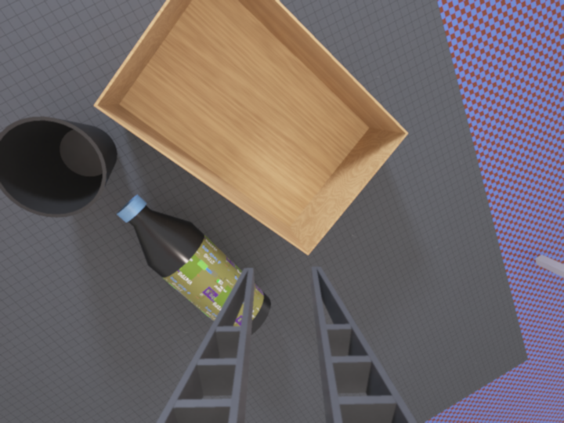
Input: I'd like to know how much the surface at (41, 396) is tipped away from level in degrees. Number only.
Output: 0
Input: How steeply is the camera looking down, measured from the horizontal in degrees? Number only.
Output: 68
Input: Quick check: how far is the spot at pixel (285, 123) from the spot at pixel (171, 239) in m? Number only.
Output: 0.19
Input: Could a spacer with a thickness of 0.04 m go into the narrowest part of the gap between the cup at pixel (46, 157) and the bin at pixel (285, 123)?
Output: no
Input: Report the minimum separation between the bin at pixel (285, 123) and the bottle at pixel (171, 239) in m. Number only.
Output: 0.06
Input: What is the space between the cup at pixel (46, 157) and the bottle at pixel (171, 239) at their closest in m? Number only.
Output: 0.03
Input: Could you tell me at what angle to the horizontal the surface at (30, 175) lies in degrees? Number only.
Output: 83
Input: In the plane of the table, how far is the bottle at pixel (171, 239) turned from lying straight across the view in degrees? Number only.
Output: 51
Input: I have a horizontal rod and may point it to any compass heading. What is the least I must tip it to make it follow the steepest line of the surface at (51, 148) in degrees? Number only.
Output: 83
